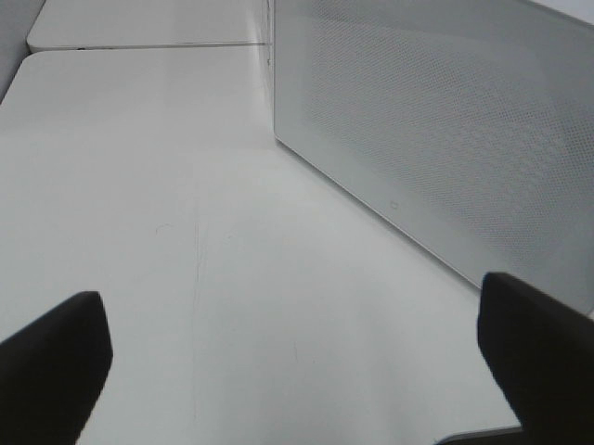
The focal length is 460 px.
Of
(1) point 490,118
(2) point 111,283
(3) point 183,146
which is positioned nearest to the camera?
(1) point 490,118

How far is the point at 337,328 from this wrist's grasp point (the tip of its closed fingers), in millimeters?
292

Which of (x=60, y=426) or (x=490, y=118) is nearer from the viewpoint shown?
(x=60, y=426)

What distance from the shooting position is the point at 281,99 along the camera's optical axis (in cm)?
49.8

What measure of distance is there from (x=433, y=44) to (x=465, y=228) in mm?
158

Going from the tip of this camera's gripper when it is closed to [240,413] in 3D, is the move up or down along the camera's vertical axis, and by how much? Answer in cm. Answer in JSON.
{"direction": "down", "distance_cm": 12.9}

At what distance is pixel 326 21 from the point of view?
0.392 metres

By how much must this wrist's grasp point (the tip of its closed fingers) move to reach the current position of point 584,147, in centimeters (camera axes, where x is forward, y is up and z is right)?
(16.2, 6.5, 17.7)

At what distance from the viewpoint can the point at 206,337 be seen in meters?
0.390

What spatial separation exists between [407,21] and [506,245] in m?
0.189

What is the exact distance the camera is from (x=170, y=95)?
616 millimetres

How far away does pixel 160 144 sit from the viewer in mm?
552

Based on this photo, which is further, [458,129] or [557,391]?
[458,129]

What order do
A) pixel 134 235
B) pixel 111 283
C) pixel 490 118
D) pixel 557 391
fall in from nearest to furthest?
pixel 557 391, pixel 490 118, pixel 111 283, pixel 134 235

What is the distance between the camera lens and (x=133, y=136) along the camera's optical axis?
0.558 m

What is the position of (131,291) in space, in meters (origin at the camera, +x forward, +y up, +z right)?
(0.417, -0.081, -0.149)

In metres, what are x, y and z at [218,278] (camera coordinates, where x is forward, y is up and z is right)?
(0.429, -0.072, -0.072)

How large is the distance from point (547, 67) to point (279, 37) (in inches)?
9.93

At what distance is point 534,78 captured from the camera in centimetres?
28.5

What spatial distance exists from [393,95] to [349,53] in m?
0.053

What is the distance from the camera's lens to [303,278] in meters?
0.432

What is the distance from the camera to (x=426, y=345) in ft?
1.285

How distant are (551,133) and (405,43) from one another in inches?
4.76

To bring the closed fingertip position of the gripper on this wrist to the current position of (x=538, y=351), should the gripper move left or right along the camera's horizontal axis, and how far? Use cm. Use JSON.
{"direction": "right", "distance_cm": 5.1}

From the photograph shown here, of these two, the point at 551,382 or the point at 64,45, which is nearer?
the point at 551,382

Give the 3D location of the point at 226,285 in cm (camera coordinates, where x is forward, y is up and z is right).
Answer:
(42.5, -7.7, -6.3)

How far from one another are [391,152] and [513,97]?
127 millimetres
